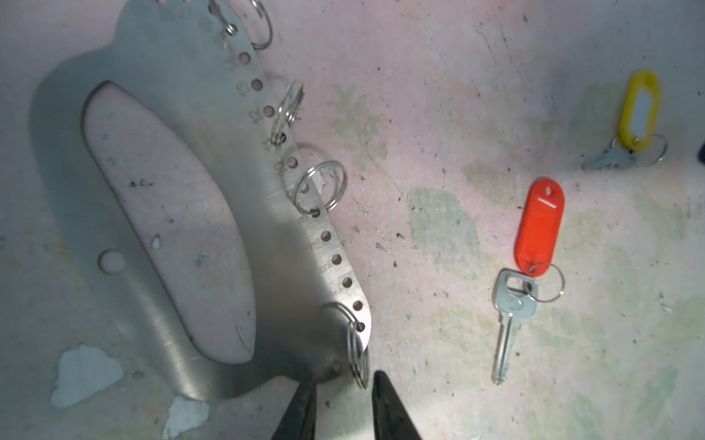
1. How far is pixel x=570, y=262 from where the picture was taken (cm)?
13
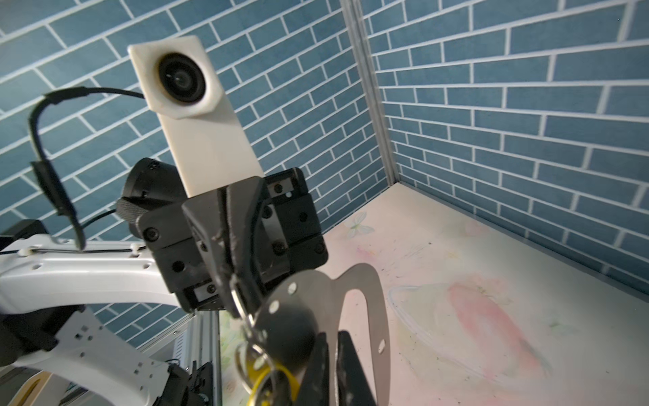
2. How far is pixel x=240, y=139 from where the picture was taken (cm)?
14
